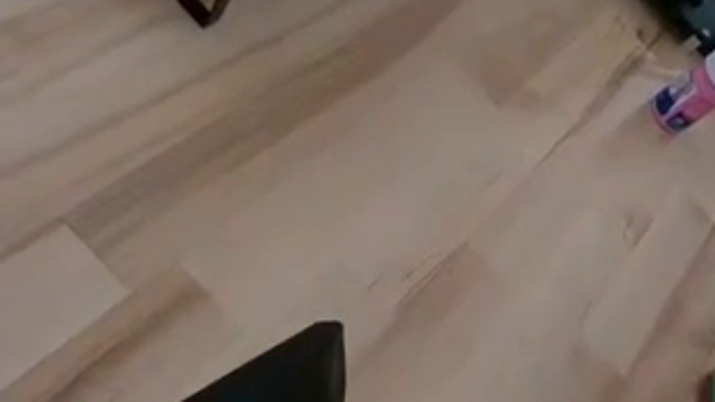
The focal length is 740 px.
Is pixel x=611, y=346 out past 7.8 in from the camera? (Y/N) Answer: Y.
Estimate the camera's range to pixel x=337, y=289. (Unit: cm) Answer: Roughly 38.7 cm.
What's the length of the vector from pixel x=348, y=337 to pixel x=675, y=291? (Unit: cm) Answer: Roughly 26.2 cm.
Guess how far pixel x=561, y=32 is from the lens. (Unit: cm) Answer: It's 57.1 cm away.
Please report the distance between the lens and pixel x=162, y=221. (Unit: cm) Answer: About 36.5 cm.
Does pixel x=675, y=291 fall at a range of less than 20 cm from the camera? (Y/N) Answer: N.
